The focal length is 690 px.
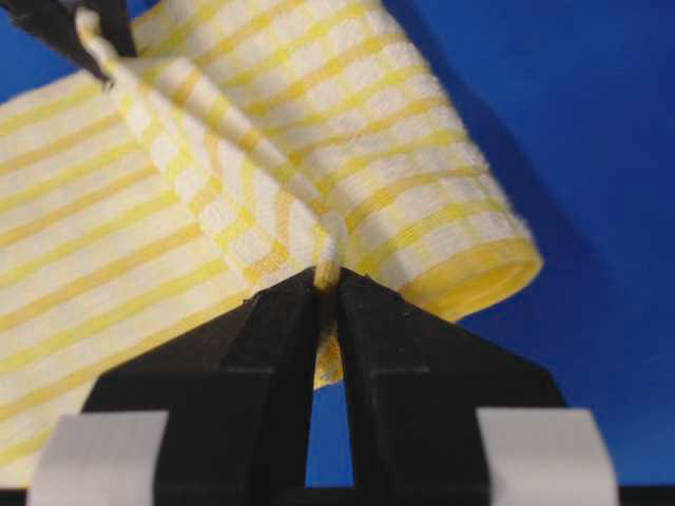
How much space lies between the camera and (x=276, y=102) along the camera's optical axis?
0.217m

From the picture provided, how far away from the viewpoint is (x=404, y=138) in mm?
204

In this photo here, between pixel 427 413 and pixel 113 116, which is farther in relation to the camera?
pixel 113 116

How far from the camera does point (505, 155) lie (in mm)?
216

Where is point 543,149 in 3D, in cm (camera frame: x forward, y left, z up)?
(21.5, -6.6, 3.6)

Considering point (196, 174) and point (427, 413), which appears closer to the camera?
point (427, 413)

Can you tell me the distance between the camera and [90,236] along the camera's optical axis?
0.211 metres

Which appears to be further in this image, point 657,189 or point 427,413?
point 657,189

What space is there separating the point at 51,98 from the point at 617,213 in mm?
187

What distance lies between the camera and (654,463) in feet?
0.613

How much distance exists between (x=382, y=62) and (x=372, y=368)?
0.466ft

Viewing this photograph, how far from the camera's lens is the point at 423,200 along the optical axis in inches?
7.50

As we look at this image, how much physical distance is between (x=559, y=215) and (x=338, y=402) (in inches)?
3.46

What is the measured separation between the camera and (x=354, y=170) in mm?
199

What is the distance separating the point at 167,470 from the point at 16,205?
17.0cm

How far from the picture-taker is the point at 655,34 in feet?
0.715

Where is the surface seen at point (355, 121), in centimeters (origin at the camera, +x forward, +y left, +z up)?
(21.0, -0.7, 4.3)

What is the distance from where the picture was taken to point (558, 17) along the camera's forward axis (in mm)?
225

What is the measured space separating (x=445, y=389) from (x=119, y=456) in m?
0.038

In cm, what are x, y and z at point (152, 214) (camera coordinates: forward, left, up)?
(21.2, 5.6, 1.5)
